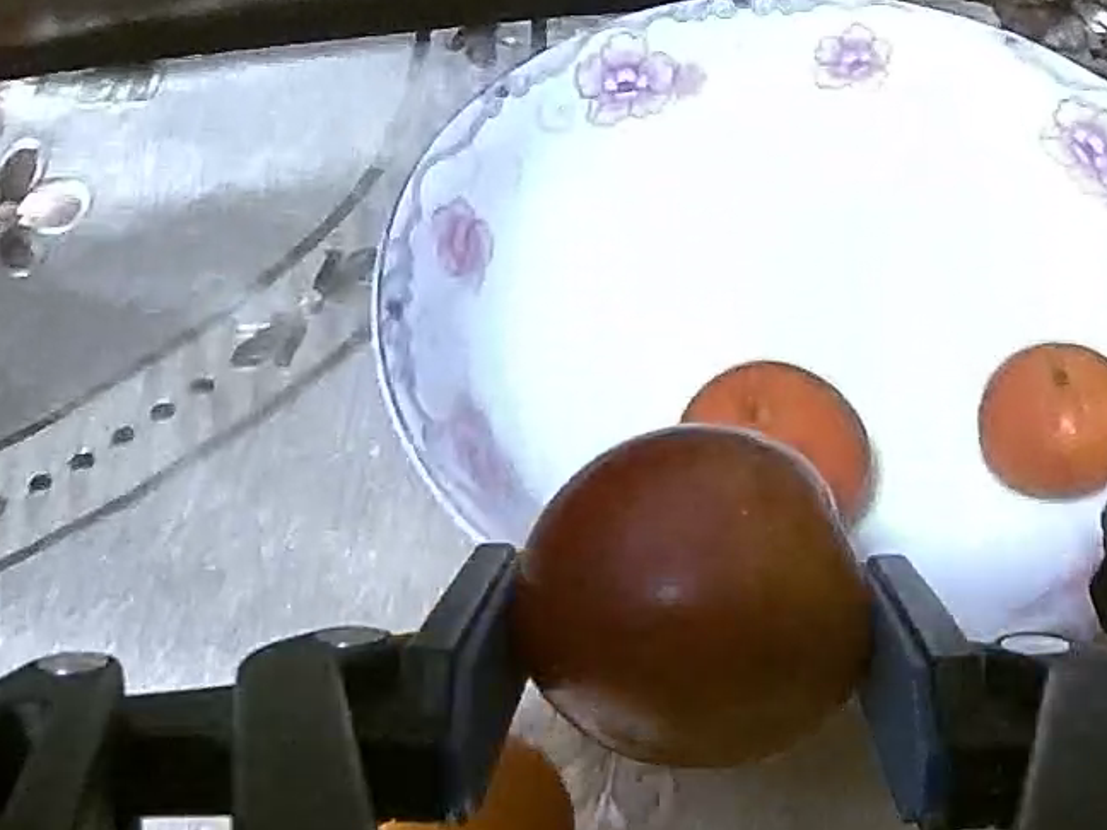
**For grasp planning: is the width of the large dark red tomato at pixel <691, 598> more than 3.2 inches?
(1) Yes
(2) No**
2

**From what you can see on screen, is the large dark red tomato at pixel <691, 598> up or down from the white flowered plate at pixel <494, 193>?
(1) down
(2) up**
1

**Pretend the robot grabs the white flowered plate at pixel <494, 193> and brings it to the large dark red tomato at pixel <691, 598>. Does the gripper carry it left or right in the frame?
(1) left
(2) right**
2

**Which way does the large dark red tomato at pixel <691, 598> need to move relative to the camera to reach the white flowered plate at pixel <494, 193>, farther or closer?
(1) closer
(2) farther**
2

